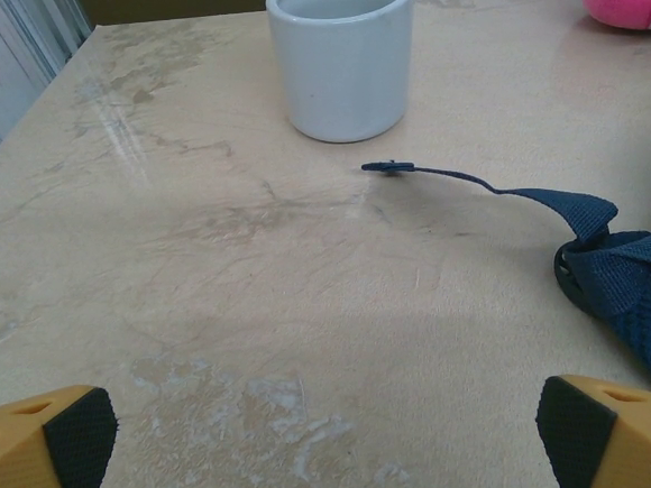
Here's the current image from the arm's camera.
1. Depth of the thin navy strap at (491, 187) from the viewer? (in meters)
About 0.220 m.
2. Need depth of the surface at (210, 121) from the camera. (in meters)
About 0.286 m from the camera.
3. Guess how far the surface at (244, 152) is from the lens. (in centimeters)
26.2 cm from the camera.
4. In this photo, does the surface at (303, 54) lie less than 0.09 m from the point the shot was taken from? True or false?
false
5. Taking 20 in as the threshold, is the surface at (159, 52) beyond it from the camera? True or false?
false
